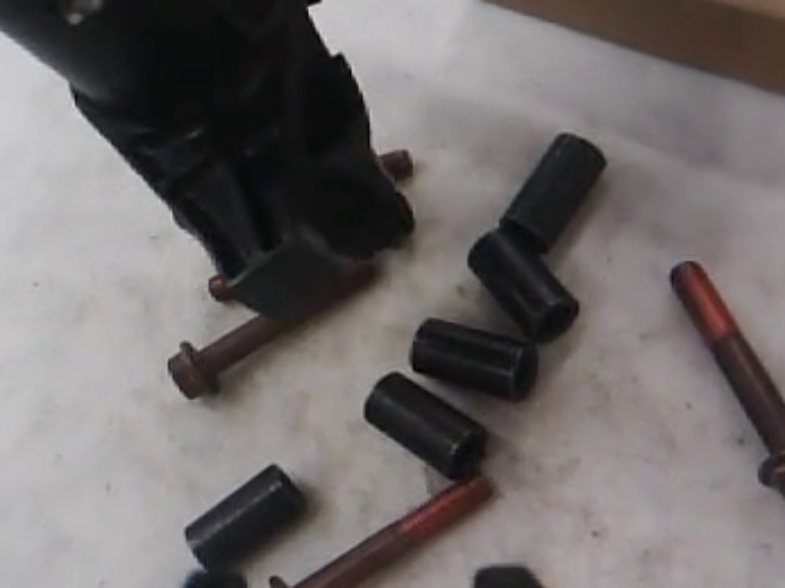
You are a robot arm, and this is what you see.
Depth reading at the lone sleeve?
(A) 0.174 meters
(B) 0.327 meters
(B)
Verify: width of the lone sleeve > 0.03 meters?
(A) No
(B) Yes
(A)
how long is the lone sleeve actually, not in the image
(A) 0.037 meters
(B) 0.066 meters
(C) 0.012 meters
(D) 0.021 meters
(A)
